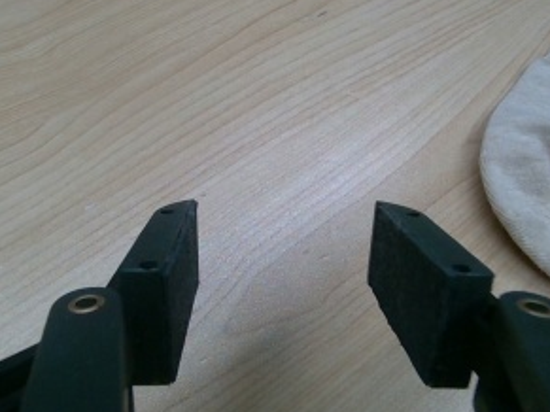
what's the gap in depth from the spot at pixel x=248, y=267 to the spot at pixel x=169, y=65 The camera's distance to the spot at pixel x=169, y=65 is greater than its distance to the spot at pixel x=248, y=267 by 5.7 cm.
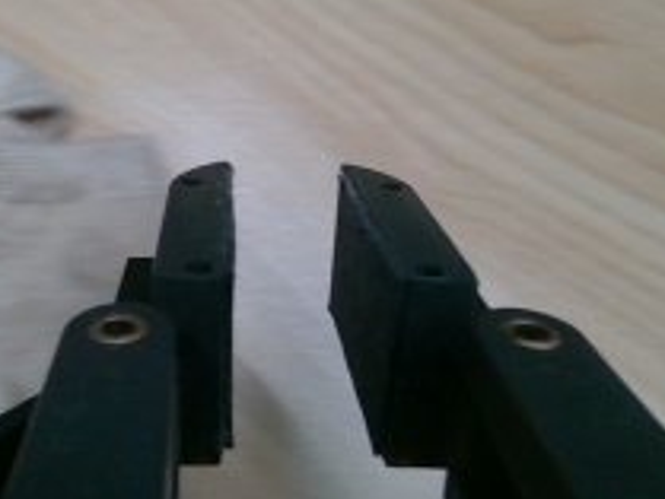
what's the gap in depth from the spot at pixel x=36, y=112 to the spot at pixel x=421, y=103 The camera's distance to the spot at pixel x=421, y=103 is greater than its distance to the spot at pixel x=36, y=112 by 2.8 cm.
